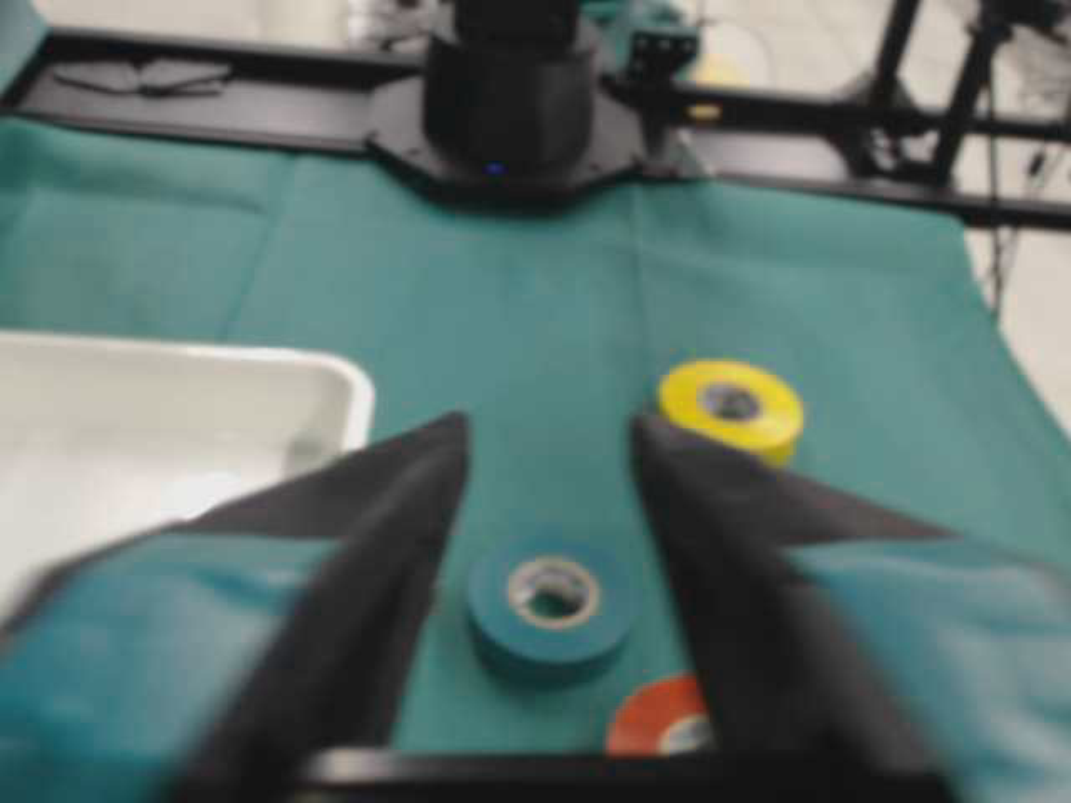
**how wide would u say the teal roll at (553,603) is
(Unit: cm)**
6.7

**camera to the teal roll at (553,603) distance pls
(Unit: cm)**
45.5

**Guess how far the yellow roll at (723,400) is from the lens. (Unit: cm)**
55.6

